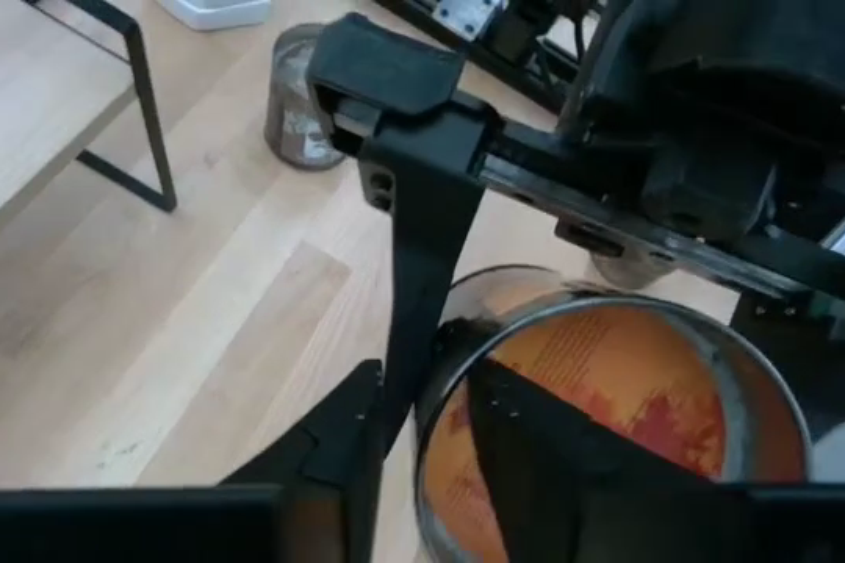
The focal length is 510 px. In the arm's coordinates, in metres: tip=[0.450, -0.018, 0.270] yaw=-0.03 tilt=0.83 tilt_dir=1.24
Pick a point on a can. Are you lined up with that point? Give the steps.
Can: pixel (661, 372)
Spot straight below the gripper: (395, 392)
Error right in the picture ≈ 0.056 m
Error up in the picture ≈ 0.003 m
Picture right, in the arm's axes = (cos(yaw), sin(yaw)) = (cos(-0.03), sin(-0.03)) = (1.000, -0.030)
Picture up, in the arm's axes = (-sin(yaw), cos(yaw)) = (0.030, 1.000)
Move = error right * picture right + error up * picture up = 0.056 * (1.000, -0.030) + 0.003 * (0.030, 1.000) = (0.056, 0.001) m
New position = tip + move = (0.450, -0.018) + (0.056, 0.001) = (0.506, -0.017) m
Length of the move = sqrt(0.056^2 + 0.001^2) = 0.056 m
Lined up (within 0.02 m)? 0.056 >= 0.02, so no
